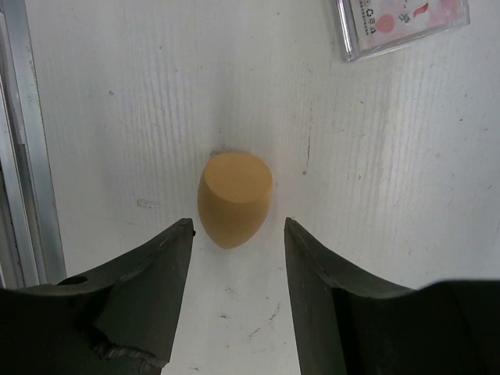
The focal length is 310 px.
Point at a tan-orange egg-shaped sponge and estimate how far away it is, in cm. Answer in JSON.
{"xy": [233, 198], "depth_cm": 15.0}
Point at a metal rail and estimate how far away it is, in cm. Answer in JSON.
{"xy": [19, 156], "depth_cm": 18.1}
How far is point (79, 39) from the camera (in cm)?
16.4
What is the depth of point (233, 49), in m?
0.167
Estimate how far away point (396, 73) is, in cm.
17.3
